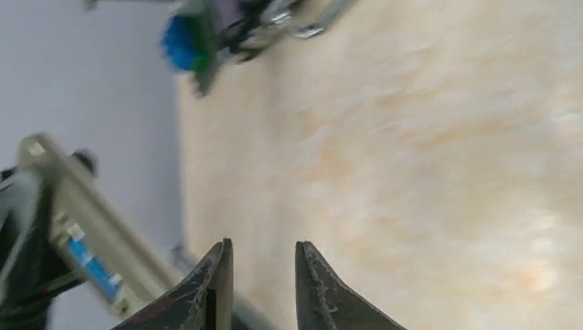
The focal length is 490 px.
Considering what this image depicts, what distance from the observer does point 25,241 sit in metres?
0.259

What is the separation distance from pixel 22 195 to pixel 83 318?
22.25 inches

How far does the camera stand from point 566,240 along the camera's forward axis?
26.5 cm

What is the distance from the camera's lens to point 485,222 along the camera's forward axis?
1.009 feet

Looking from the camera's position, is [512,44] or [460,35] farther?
[460,35]

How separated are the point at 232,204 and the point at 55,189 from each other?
0.353m

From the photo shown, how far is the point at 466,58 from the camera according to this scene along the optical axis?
306 mm

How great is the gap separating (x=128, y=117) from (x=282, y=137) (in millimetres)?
332

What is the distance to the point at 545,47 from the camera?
26.4cm

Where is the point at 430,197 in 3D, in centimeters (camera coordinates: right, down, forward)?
(9.6, 2.2, 34.1)

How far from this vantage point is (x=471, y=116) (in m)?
0.307

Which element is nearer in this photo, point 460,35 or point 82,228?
point 82,228

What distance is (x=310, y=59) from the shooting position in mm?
439

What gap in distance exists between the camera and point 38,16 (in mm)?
636

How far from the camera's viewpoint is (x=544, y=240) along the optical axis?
0.276m

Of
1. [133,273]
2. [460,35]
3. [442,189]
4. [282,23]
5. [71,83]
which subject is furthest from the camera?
[71,83]

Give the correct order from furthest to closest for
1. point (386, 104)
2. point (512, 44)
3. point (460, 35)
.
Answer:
point (386, 104) > point (460, 35) > point (512, 44)

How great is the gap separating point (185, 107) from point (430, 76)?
44.3 centimetres

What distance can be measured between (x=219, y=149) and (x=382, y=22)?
1.037ft

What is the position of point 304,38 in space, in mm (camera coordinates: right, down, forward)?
(11, -108, 423)

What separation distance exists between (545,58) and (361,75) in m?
0.146

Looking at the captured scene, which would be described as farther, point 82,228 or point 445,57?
point 445,57

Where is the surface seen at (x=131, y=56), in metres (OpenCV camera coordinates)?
(-0.231, -0.157, 0.709)
